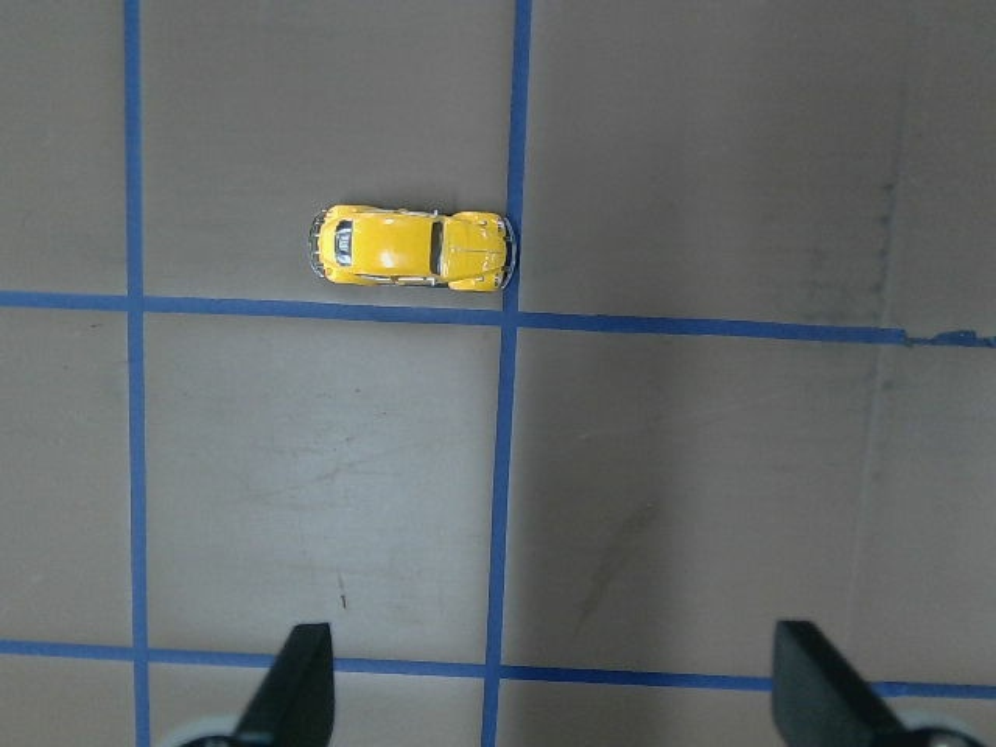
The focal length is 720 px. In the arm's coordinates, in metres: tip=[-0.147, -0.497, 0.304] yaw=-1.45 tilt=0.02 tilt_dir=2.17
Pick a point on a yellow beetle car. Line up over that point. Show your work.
Yellow beetle car: pixel (361, 245)
Spot straight below the gripper: (528, 410)
Gap right in the image: about -0.097 m
Gap up in the image: about 0.104 m
Image right, in the arm's axes = (cos(yaw), sin(yaw)) = (cos(-1.45), sin(-1.45)) = (0.121, -0.993)
Image up, in the arm's axes = (-sin(yaw), cos(yaw)) = (0.993, 0.121)
Move = gap right * image right + gap up * image up = -0.097 * (0.121, -0.993) + 0.104 * (0.993, 0.121) = (0.092, 0.109) m
Target = tip + move = (-0.147, -0.497) + (0.092, 0.109) = (-0.055, -0.388) m
Distance to move = sqrt(0.092^2 + 0.109^2) = 0.143 m
Lined up before moving (within 0.02 m)? 0.143 >= 0.02, so no
